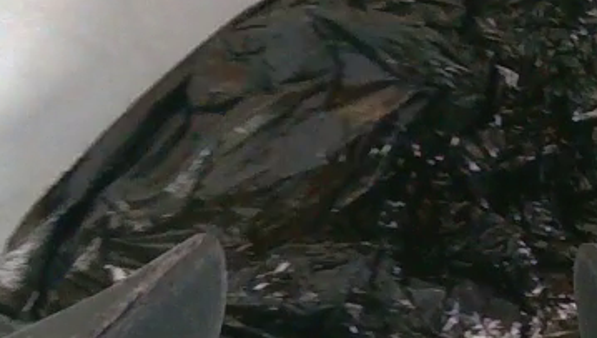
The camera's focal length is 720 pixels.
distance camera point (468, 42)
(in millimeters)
That's 243mm.
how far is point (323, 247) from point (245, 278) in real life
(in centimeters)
Roughly 2.6cm.
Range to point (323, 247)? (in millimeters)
226mm from the camera.
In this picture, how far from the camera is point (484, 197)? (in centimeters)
25.4cm from the camera.
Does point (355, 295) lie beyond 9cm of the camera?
Yes.
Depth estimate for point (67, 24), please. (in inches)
Roughly 10.0in.
